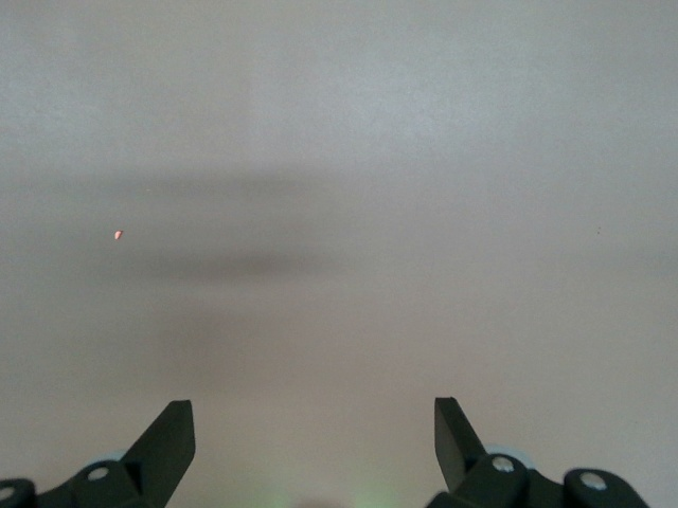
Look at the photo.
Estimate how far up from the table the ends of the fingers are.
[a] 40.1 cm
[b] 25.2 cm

a

